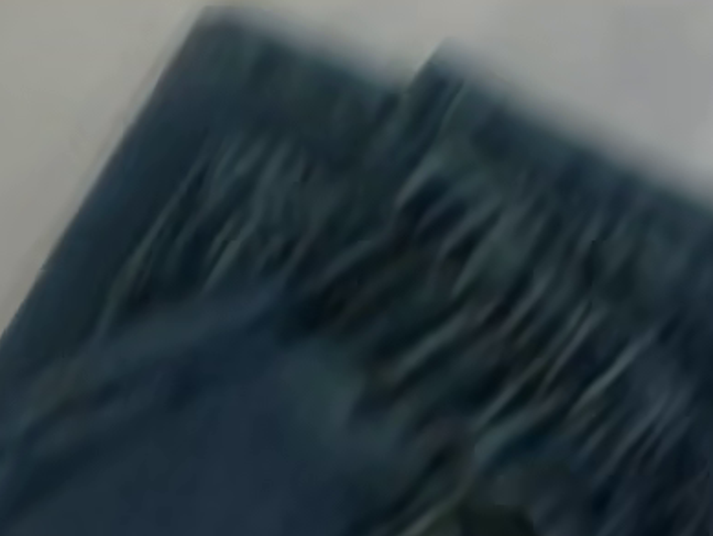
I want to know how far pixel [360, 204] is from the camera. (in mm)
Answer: 281
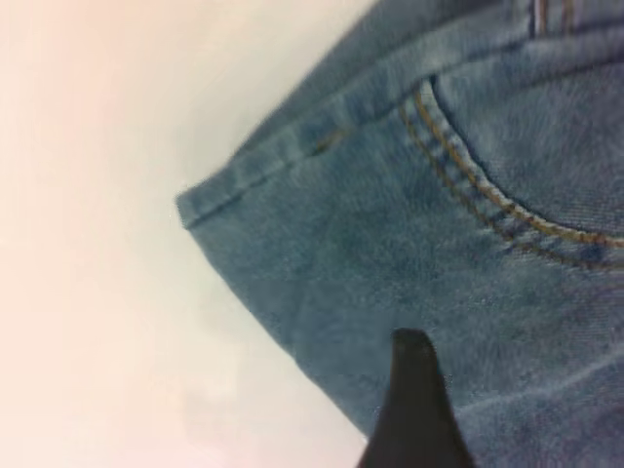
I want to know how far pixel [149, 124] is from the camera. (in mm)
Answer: 264
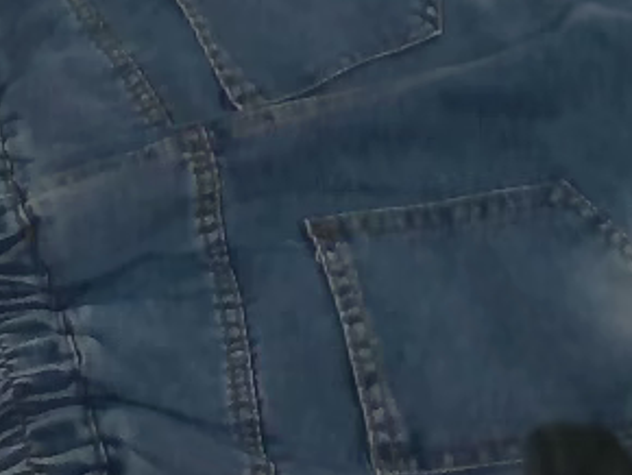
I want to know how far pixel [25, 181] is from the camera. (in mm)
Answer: 511
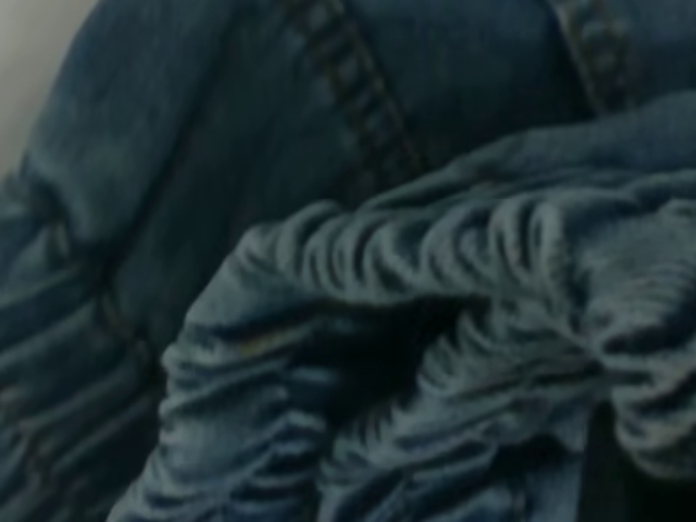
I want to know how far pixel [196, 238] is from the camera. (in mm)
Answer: 182
